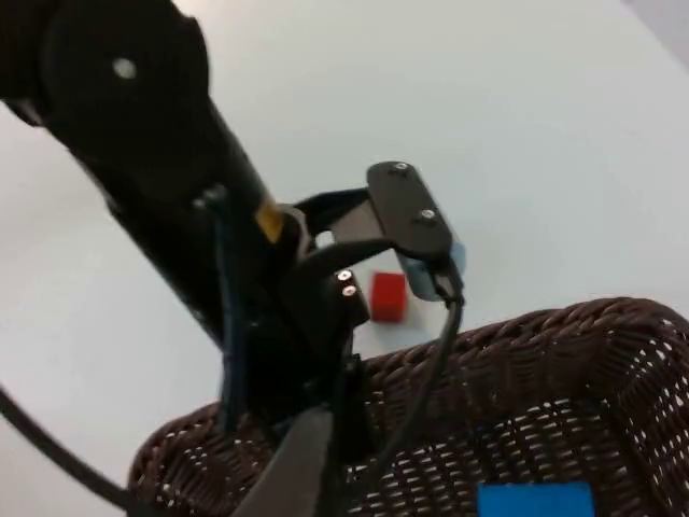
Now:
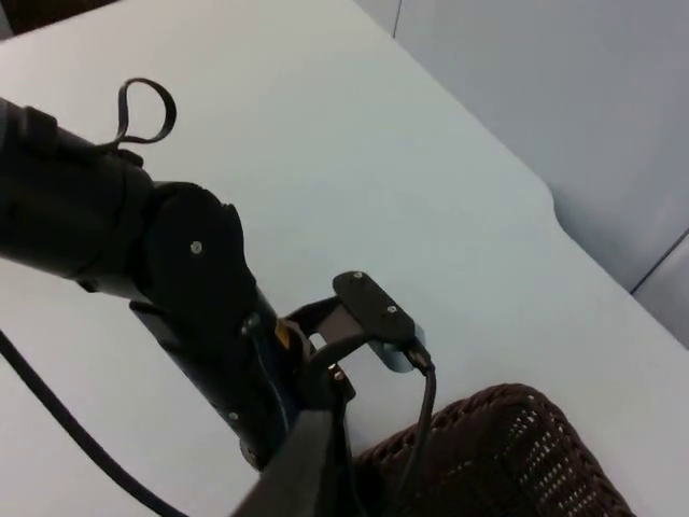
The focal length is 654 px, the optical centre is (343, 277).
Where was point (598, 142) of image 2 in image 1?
out of view
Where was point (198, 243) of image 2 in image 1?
moved
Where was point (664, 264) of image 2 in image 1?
out of view
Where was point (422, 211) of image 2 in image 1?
[614, 208]
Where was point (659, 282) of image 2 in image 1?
out of view
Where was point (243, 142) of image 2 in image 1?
[413, 108]
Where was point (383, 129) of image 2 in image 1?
[577, 104]
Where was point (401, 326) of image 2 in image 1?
moved
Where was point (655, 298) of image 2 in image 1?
out of view
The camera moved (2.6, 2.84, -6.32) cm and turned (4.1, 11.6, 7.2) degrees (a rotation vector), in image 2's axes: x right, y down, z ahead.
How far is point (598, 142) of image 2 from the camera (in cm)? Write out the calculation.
Match in image 1: out of view, so can't triangulate
Depth ≈ 62.2 cm
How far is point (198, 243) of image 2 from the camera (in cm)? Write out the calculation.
Match in image 1: it moved, so can't triangulate
Depth ≈ 28.8 cm
